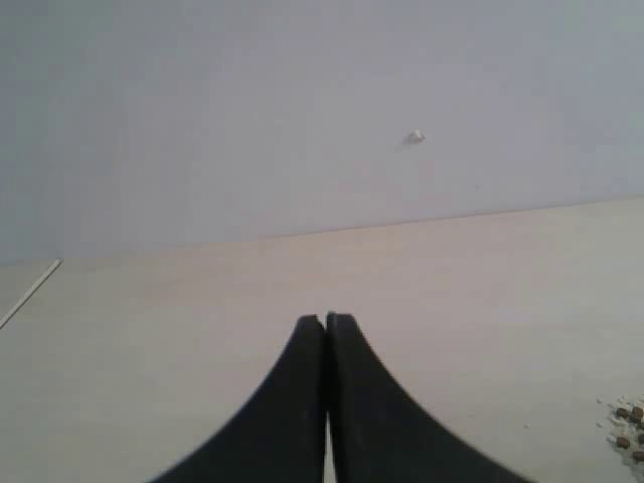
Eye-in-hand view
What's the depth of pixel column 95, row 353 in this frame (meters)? 0.494 metres
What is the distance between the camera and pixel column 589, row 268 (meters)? 0.542 metres
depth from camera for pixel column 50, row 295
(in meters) 0.612 metres
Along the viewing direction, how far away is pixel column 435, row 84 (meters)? 0.595 metres
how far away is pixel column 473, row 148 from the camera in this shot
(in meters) 0.638 metres
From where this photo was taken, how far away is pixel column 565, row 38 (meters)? 0.576 metres
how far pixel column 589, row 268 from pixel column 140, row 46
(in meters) 0.551 metres
